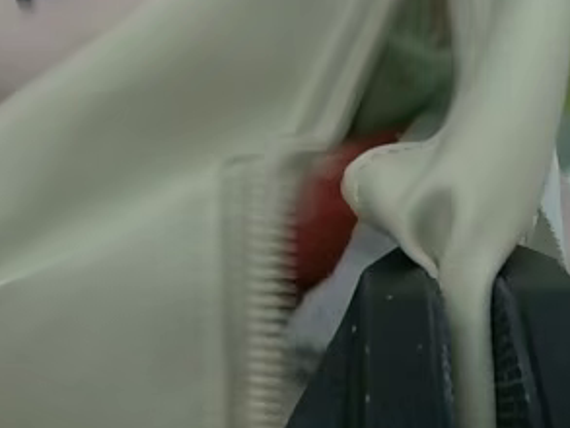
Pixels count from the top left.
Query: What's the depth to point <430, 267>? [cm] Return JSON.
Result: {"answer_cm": 8.1}
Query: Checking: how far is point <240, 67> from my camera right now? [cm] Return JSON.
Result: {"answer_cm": 12.8}
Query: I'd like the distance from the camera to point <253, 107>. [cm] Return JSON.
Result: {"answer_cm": 12.7}
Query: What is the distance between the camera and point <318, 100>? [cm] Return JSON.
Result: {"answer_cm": 12.6}
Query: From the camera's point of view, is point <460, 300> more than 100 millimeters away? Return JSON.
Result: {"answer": false}
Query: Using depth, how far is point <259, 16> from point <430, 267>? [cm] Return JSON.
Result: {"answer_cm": 6.5}
